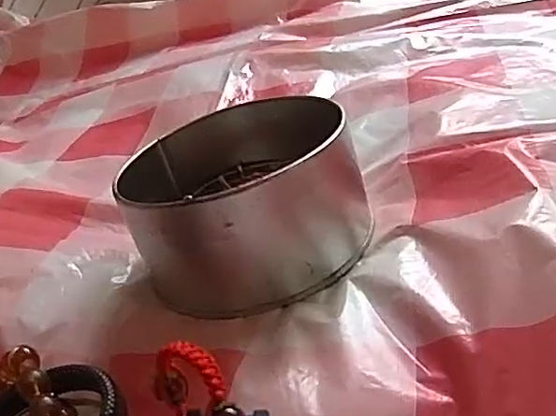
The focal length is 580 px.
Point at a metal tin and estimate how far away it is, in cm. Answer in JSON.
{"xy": [248, 209], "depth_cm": 19.0}
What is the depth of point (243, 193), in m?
0.187
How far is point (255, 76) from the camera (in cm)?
36.7
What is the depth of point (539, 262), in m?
0.166
